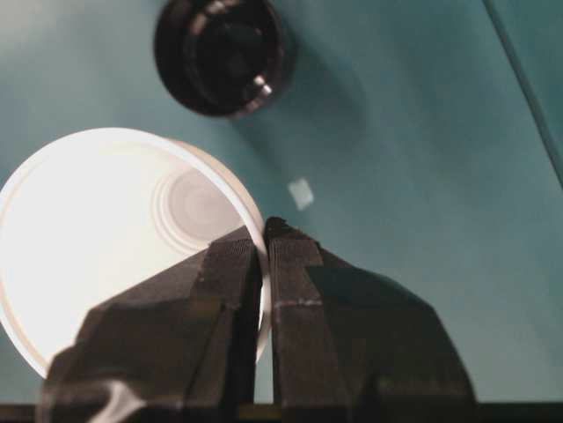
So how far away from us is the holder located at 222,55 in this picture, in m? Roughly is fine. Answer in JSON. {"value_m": 0.35}
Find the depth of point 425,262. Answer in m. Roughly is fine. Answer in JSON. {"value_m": 0.36}
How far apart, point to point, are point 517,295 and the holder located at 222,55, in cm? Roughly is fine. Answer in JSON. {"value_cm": 25}
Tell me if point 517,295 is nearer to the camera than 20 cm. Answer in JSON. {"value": false}
